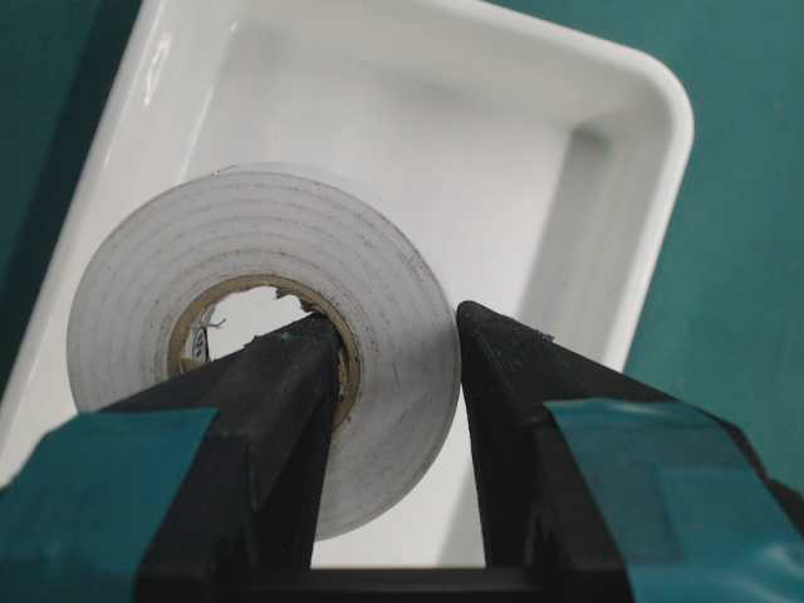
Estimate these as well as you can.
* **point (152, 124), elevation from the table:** 2.7 cm
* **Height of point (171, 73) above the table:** 2.7 cm
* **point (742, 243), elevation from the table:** 0.0 cm
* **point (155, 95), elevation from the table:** 3.2 cm
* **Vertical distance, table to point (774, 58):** 0.0 cm
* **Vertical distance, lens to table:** 35.2 cm
